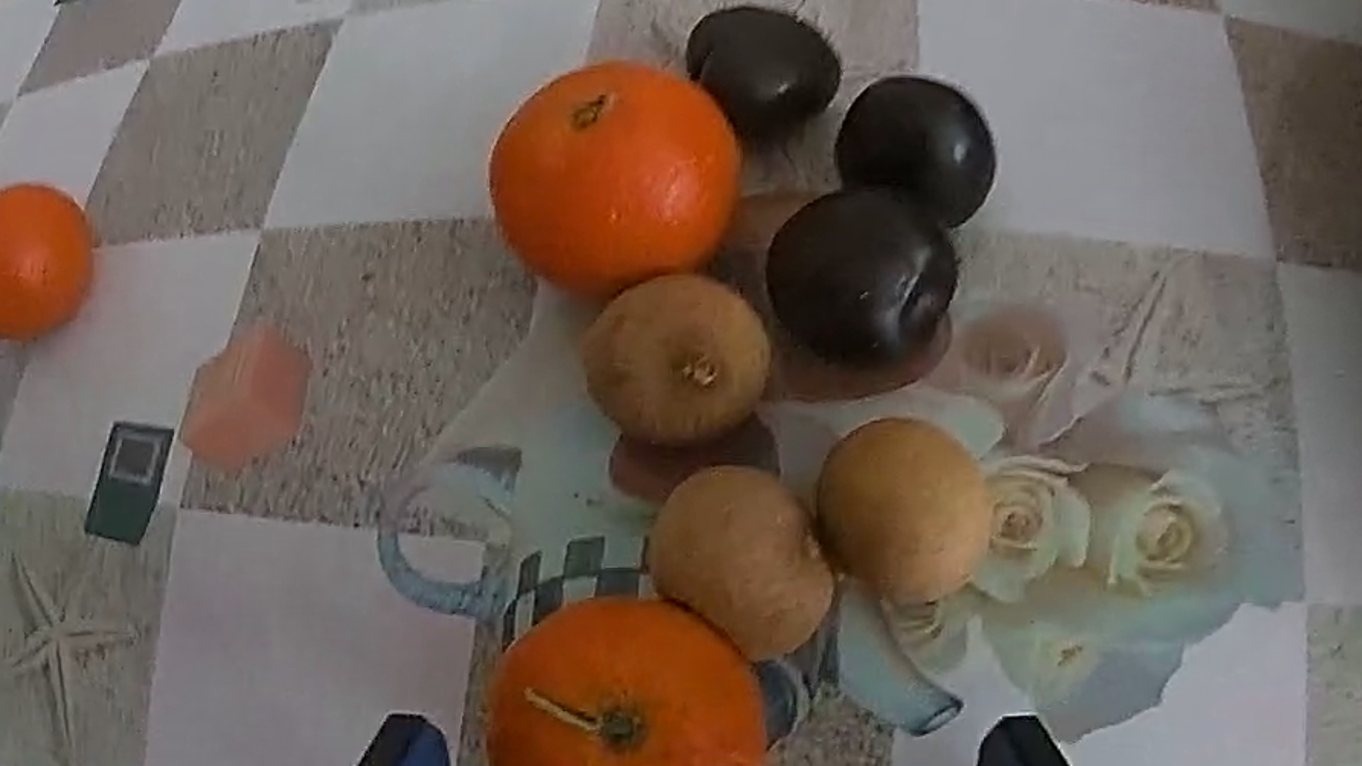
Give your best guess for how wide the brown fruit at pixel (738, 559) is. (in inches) 1.0
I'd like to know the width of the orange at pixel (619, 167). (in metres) 0.038
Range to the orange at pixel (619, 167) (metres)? 0.129
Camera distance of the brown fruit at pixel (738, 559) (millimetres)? 120
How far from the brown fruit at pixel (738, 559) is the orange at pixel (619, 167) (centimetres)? 5.8
